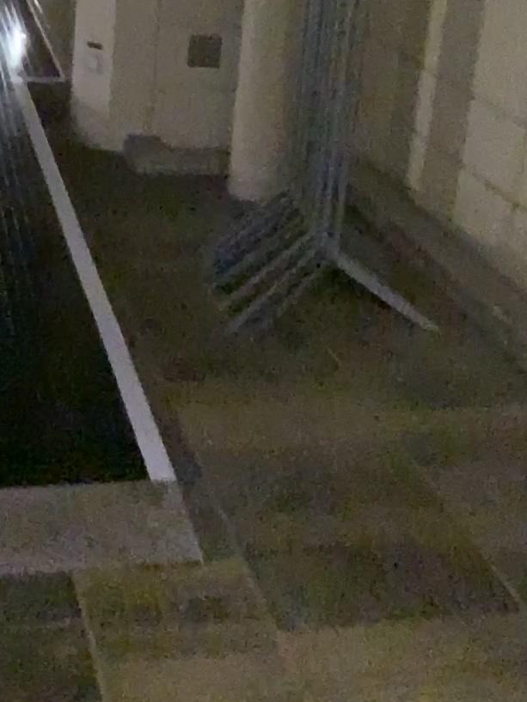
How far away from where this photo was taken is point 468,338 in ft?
11.8

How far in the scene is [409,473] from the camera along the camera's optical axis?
2889 millimetres

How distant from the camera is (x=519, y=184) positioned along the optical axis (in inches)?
153

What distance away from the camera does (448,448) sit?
9.87 feet

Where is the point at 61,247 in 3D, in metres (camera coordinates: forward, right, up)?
(3.70, -0.55, 0.28)

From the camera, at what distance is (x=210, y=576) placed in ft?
8.10

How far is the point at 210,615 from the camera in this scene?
236 centimetres

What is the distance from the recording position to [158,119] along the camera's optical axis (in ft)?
15.9

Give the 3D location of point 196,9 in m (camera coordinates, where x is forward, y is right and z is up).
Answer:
(4.81, -0.24, 1.22)

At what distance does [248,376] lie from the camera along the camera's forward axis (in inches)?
128

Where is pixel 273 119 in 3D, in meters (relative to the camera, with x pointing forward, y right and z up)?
(4.32, 0.03, 0.73)

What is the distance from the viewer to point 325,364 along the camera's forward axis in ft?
11.0
